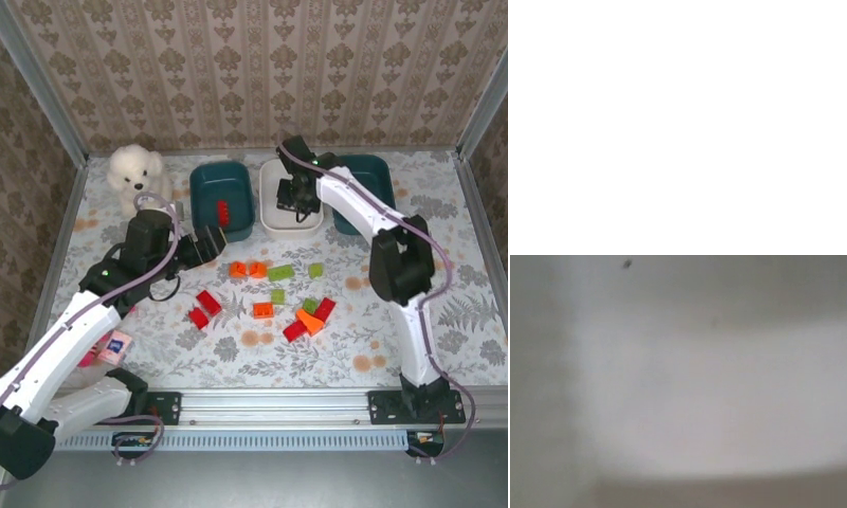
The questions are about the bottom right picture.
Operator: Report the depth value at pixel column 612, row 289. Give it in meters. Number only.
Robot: 0.190
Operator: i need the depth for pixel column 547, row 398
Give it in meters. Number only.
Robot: 0.174
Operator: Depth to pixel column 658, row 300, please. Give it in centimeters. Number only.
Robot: 18.6
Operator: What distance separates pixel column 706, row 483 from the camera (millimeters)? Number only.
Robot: 181
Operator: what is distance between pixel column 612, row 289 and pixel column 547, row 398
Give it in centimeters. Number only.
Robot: 5.8
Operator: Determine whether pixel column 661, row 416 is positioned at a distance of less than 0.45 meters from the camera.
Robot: Yes
